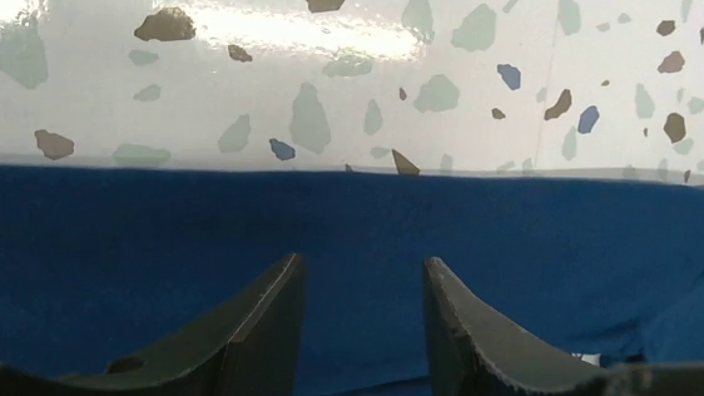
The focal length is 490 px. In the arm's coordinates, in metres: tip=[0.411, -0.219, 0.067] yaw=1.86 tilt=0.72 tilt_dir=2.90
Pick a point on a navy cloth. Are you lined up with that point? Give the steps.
Navy cloth: pixel (100, 261)
Where the gripper would land if lowered vertically: (314, 219)
Error right in the picture ≈ -0.075 m
Error up in the picture ≈ -0.006 m
Picture right, in the arm's axes = (cos(yaw), sin(yaw)) = (cos(1.86), sin(1.86)) = (-0.285, 0.958)
Picture up, in the arm's axes = (-sin(yaw), cos(yaw)) = (-0.958, -0.285)
Move = error right × picture right + error up × picture up = -0.075 × (-0.285, 0.958) + (-0.006) × (-0.958, -0.285) = (0.027, -0.070) m
Target = tip + move = (0.411, -0.219) + (0.027, -0.070) = (0.438, -0.289) m
Length of the move = √(0.027² + (-0.070)²) = 0.075 m
Lined up (within 0.02 m)? 0.075 ≥ 0.02, so no
